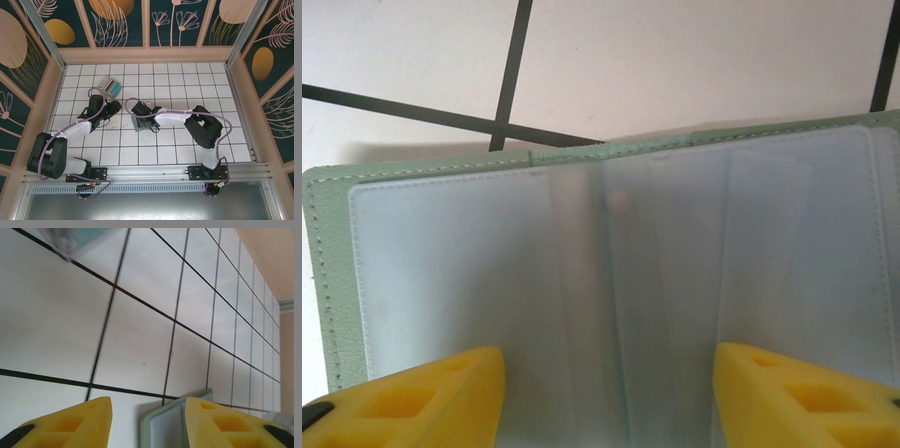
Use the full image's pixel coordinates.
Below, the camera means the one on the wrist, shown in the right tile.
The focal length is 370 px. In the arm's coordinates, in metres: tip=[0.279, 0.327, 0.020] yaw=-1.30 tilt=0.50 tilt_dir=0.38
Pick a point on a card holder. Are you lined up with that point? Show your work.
Card holder: pixel (610, 243)
Where the gripper would land: (610, 355)
Gap right in the image ≈ 0.001 m
Gap up in the image ≈ 0.031 m
Image right, in the arm's axes = (cos(yaw), sin(yaw)) = (cos(-1.30), sin(-1.30)) = (0.267, -0.964)
Image up, in the arm's axes = (-sin(yaw), cos(yaw)) = (0.964, 0.267)
Move = gap right × image right + gap up × image up = 0.001 × (0.267, -0.964) + 0.031 × (0.964, 0.267) = (0.030, 0.007) m
Goal = tip + move = (0.279, 0.327) + (0.030, 0.007) = (0.309, 0.334) m
Distance to move = √(0.030² + 0.007²) = 0.031 m
Lined up (within 0.02 m)? 0.031 ≥ 0.02, so no
